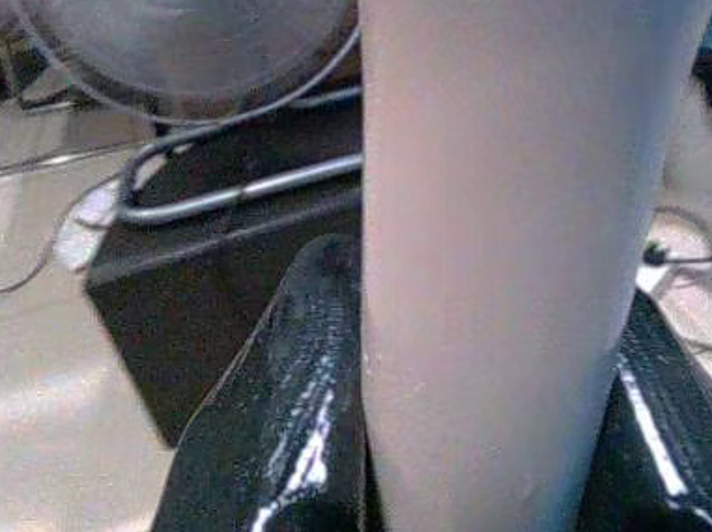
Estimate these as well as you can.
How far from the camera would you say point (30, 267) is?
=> 127.0 centimetres
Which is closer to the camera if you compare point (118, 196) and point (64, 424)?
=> point (118, 196)
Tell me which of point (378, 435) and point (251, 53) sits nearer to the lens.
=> point (378, 435)
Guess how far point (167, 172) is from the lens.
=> 89.6 centimetres
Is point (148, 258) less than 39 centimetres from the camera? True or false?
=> false
